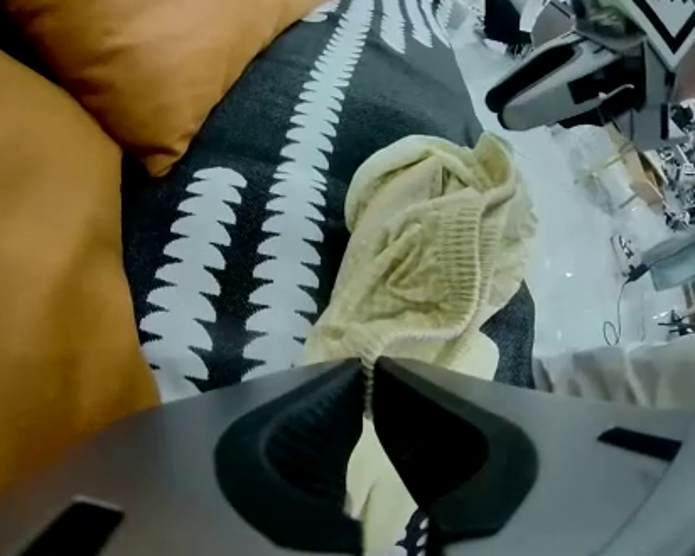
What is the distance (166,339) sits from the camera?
0.505 ft

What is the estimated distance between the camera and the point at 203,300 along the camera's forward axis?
167 millimetres

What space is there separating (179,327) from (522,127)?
0.296 m

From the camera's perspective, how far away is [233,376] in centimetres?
16.0

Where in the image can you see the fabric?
(410,287)

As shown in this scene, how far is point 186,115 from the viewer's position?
157mm

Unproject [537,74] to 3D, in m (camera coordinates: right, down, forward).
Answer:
(0.177, -0.183, 0.152)

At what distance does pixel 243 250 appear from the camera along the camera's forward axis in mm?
181

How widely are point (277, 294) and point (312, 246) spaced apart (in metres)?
0.045

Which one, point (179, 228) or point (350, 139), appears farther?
point (350, 139)

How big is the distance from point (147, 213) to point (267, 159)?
10.8 centimetres

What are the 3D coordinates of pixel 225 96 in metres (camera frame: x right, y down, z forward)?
(-0.125, -0.174, 0.200)

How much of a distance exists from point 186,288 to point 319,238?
105mm

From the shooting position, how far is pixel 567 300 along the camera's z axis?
37.67 inches

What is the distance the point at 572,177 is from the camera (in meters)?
1.280

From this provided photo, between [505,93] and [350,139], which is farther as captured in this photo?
[350,139]

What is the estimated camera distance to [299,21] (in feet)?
0.809
